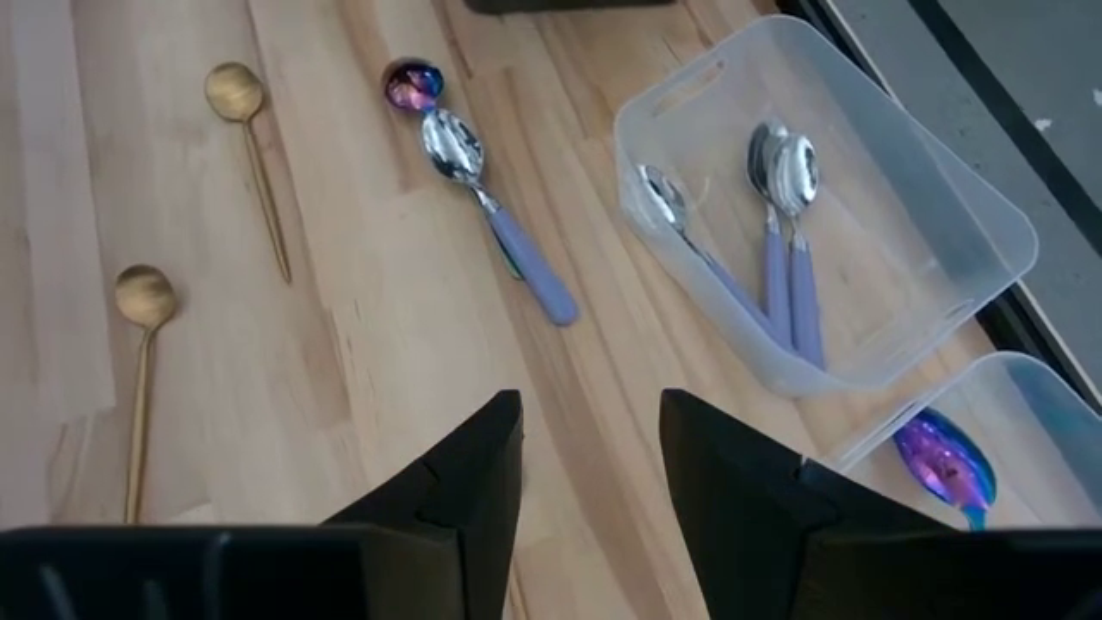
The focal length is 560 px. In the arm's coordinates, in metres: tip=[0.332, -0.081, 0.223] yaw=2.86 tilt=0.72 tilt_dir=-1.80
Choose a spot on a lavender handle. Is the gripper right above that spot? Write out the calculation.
Lavender handle: pixel (548, 290)
Spot straight below the gripper: (583, 483)
Offset right in the image ≈ -0.020 m
Offset up in the image ≈ 0.116 m
Image right, in the arm's axes = (cos(yaw), sin(yaw)) = (cos(2.86), sin(2.86)) = (-0.961, 0.278)
Image up, in the arm's axes = (-sin(yaw), cos(yaw)) = (-0.278, -0.961)
Move = offset right × image right + offset up × image up = -0.020 × (-0.961, 0.278) + 0.116 × (-0.278, -0.961) = (-0.013, -0.117) m
Target = tip + move = (0.332, -0.081) + (-0.013, -0.117) = (0.319, -0.198) m
Length of the move = √((-0.013)² + (-0.117)²) = 0.118 m
Lined up (within 0.02 m)? 0.118 ≥ 0.02, so no
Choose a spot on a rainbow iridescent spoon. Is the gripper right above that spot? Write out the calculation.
Rainbow iridescent spoon: pixel (951, 467)
Spot straight below the gripper: (583, 483)
Offset right in the image ≈ 0.202 m
Offset up in the image ≈ 0.006 m
Image right, in the arm's axes = (cos(yaw), sin(yaw)) = (cos(2.86), sin(2.86)) = (-0.961, 0.278)
Image up, in the arm's axes = (-sin(yaw), cos(yaw)) = (-0.278, -0.961)
Move = offset right × image right + offset up × image up = 0.202 × (-0.961, 0.278) + 0.006 × (-0.278, -0.961) = (-0.196, 0.050) m
Target = tip + move = (0.332, -0.081) + (-0.196, 0.050) = (0.136, -0.031) m
Length of the move = √((-0.196)² + 0.050²) = 0.202 m
Lined up (within 0.02 m)? 0.202 ≥ 0.02, so no
